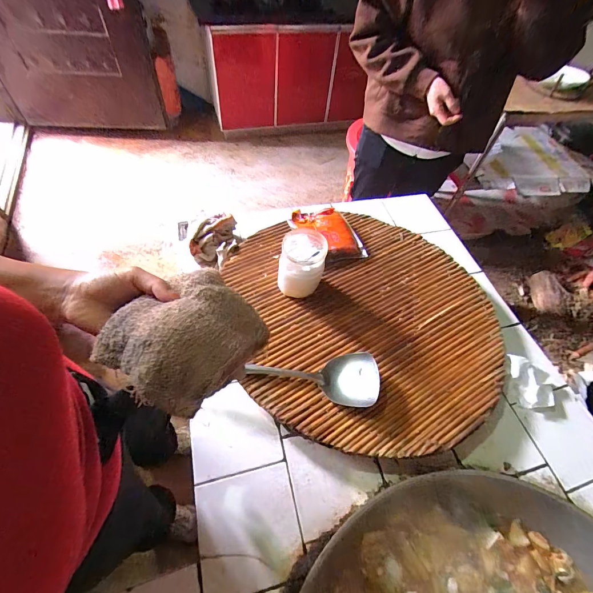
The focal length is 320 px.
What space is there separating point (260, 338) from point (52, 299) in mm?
217

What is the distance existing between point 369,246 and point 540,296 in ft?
5.008

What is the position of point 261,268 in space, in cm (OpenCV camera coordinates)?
(-7.4, -5.9, 68.7)

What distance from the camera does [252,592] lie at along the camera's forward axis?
450 millimetres

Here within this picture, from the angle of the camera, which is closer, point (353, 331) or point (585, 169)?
point (353, 331)

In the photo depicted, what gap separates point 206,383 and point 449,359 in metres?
0.488

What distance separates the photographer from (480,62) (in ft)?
2.526

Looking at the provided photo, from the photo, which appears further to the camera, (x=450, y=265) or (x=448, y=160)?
(x=448, y=160)

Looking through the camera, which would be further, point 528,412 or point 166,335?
point 528,412

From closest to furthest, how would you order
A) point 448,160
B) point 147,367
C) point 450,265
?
point 147,367, point 450,265, point 448,160

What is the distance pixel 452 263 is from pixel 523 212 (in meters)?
1.843

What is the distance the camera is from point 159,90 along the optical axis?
211.7 centimetres

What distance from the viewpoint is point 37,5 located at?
6.172 feet

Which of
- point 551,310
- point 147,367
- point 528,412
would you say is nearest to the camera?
point 147,367

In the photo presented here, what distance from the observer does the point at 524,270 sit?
1.859 metres

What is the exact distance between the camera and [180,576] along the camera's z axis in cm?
45.3

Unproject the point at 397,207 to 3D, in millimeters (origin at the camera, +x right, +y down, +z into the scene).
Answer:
(288, -255, 922)

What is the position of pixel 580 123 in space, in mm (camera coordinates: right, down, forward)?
(1509, -921, 1715)

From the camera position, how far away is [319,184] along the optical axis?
225.1 cm

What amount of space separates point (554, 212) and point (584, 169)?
0.366 meters

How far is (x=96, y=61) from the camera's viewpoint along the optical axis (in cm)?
196.9

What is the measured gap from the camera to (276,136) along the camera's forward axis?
7.725 ft

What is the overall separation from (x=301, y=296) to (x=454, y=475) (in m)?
0.395
